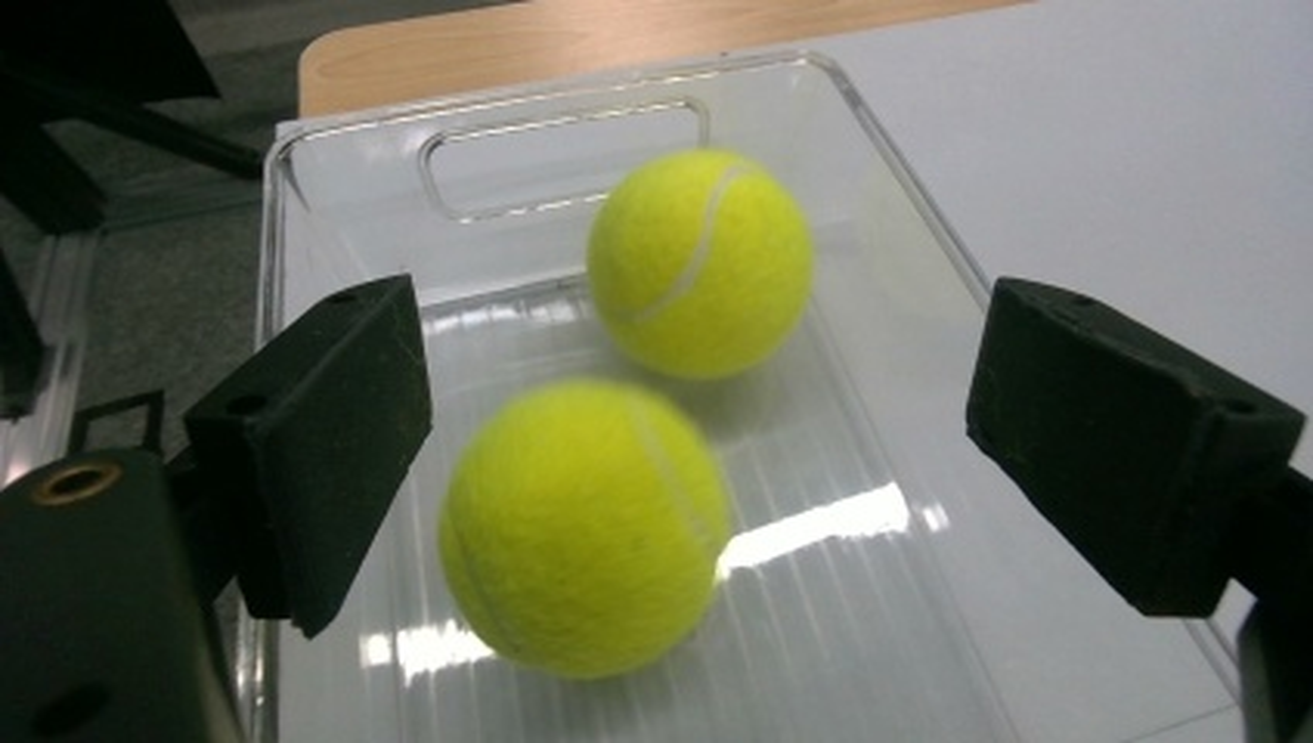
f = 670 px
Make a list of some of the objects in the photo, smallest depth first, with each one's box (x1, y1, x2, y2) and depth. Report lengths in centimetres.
1. yellow tennis ball: [440, 381, 731, 678], 13.7 cm
2. yellow tennis ball: [588, 149, 814, 378], 17.5 cm
3. clear plastic bin: [238, 53, 1016, 743], 18.3 cm

